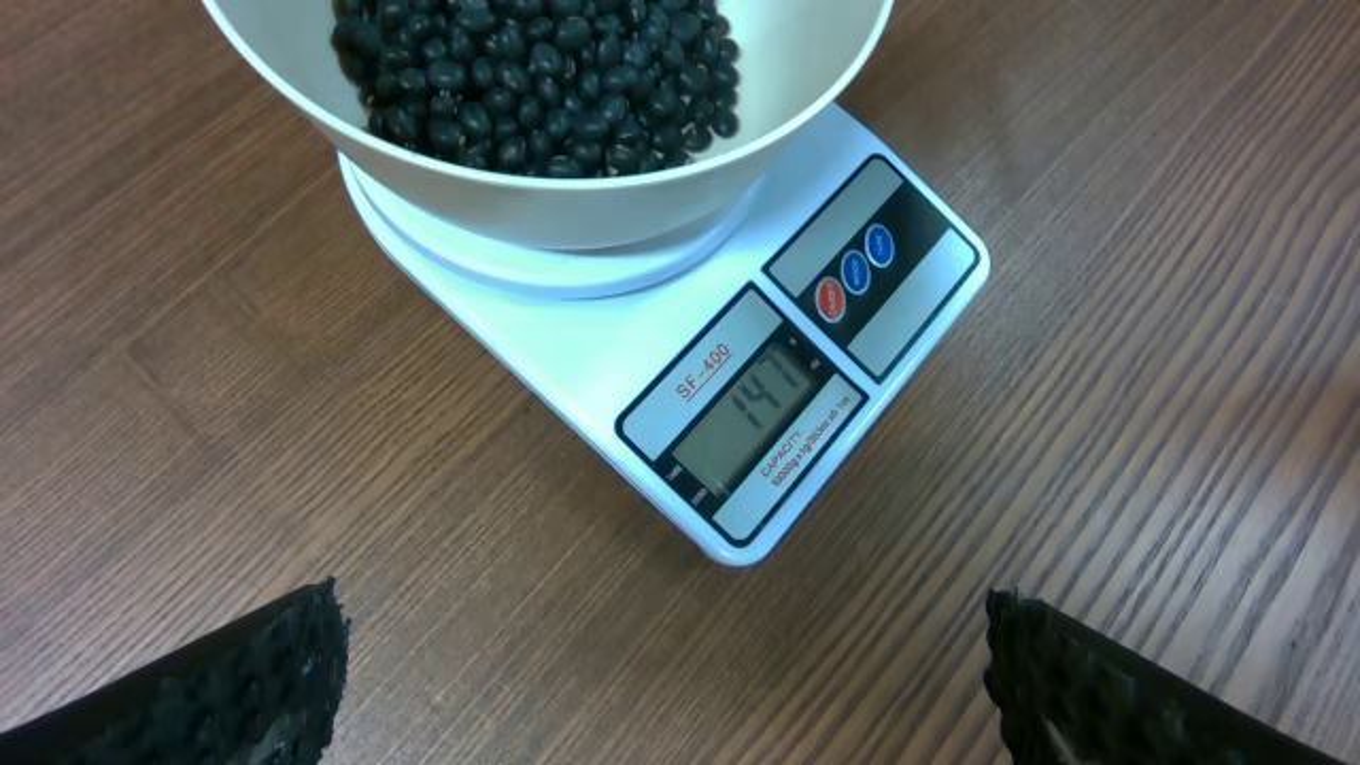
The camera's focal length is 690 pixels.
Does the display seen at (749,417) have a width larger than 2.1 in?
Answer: No
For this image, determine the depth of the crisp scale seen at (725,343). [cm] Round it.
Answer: 22
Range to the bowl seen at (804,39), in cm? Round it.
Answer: 21
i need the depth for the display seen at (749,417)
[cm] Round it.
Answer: 22
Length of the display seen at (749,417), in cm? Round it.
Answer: 5
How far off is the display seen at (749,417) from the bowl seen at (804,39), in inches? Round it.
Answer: 5
